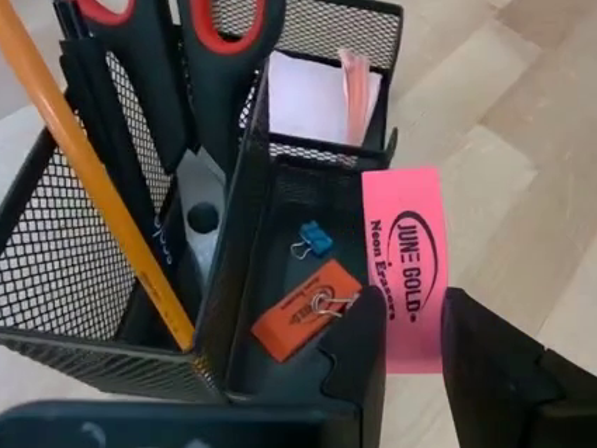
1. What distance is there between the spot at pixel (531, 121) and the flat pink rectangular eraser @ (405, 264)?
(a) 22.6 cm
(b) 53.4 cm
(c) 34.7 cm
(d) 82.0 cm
(a)
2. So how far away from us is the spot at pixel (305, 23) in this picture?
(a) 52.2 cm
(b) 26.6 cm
(b)
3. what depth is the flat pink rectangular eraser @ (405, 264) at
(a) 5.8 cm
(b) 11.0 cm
(b)
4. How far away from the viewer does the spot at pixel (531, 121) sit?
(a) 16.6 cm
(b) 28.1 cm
(b)
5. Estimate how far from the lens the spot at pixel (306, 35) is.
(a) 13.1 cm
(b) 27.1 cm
(b)
